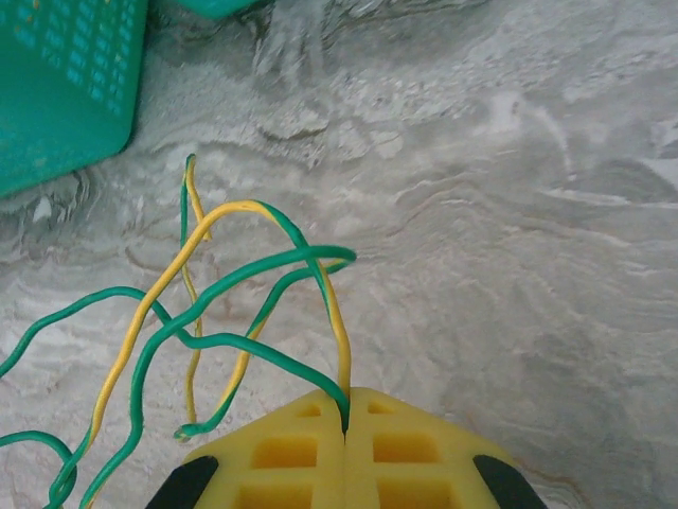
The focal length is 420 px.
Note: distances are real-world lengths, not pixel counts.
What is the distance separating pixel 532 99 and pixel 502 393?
0.342 ft

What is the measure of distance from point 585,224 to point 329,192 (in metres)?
0.10

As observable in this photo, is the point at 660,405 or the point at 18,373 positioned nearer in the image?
the point at 660,405

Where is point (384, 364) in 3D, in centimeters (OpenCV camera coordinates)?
(1.6, 4.0, 15.1)

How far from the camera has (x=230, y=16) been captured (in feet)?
0.80

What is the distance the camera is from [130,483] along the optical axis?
19.2 centimetres

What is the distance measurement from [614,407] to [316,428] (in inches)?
3.74

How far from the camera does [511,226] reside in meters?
0.14

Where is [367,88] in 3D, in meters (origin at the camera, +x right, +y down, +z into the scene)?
(0.012, -0.074, 0.184)

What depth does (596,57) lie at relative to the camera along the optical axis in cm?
14.2

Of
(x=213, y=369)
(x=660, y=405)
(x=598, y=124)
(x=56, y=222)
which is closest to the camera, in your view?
(x=660, y=405)

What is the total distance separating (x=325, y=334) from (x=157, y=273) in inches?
4.25

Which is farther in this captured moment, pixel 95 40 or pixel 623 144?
pixel 95 40

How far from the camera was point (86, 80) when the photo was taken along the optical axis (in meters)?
0.22

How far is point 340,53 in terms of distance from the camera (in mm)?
196

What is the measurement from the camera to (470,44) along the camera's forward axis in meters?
0.17

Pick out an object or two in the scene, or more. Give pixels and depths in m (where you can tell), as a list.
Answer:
- grey marbled worktop [530,212]: 0.140 m
- yellow-and-green cable [337,318]

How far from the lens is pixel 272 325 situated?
0.18 meters
